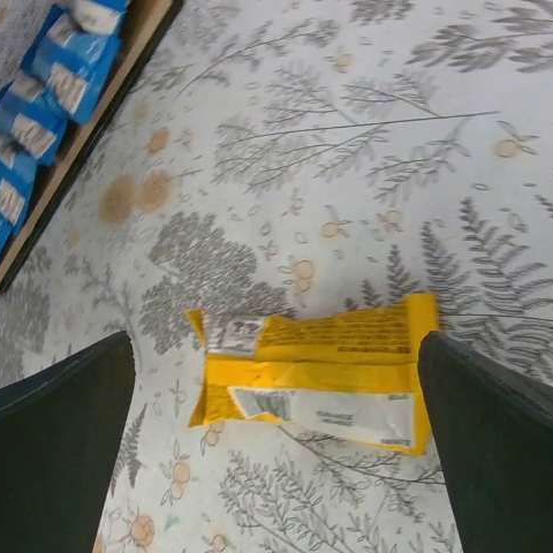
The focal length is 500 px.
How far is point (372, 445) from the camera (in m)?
0.205
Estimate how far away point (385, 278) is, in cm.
23.0
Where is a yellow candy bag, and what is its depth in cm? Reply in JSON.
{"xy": [322, 373], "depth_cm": 21.2}
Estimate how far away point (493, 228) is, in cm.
20.7
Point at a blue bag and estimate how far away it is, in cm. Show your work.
Pixel: (27, 115)
Edges: (16, 141), (48, 94)
Size in the image = sqrt((48 - 16)^2 + (141 - 94)^2) = 57 px
Actual size ≈ 4.4 cm
Distance from the camera = focal length * actual size / size in the image = 500 * 4.4 / 57 = 38.6 cm
